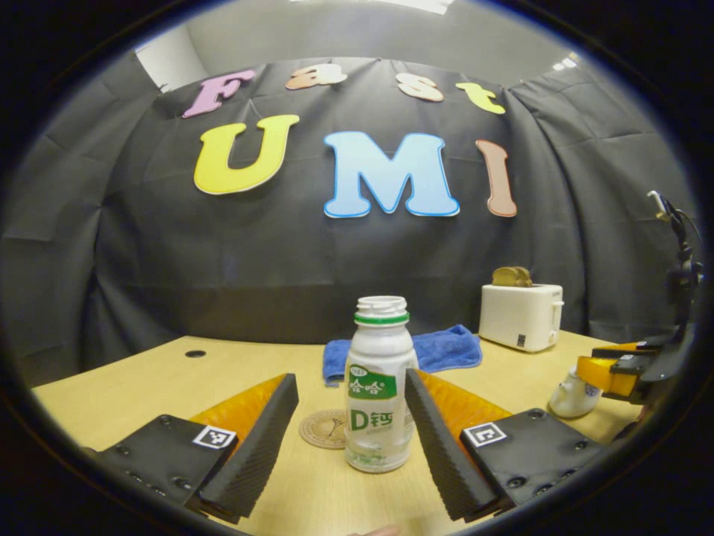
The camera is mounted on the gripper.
So how far away from us is the round coaster @ <323, 430> in this picture? Report lengths in inches. Answer in a sentence. -> I'd say 8.3 in.
Distance from the round coaster @ <323, 430> to the wooden table @ <166, 380>? Report lengths in inches. Tell me briefly. -> 11.9 in
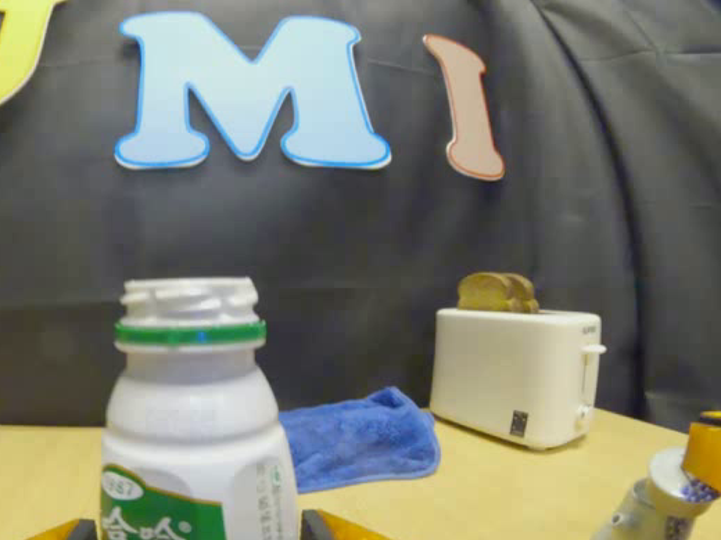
So how far away from us is the blue cloth @ <363, 439> in this picture? Report lengths in inches. Answer in a sentence. -> I'd say 15.9 in.
Distance from the blue cloth @ <363, 439> to the white toaster @ <516, 374>? Report lengths in inches. Tell me briefly. -> 8.2 in
